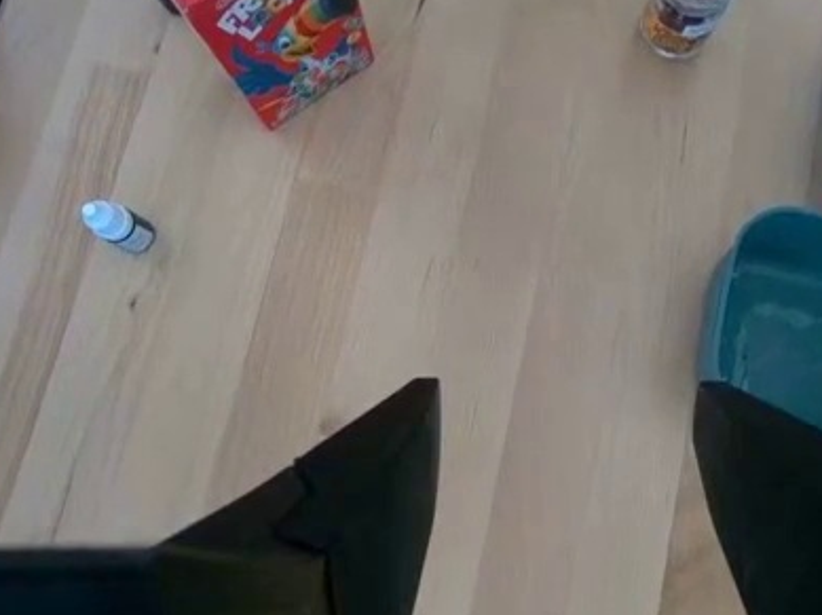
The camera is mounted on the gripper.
Q: Would the horizontal pixel coordinate of the centre be larger than that of the tiny bottle at column 121, row 227?
A: Yes.
Q: Which direction, right or left, do you sweep the tiny bottle at column 121, row 227 to get it closer to the gripper, as the camera sees it?
A: Right.
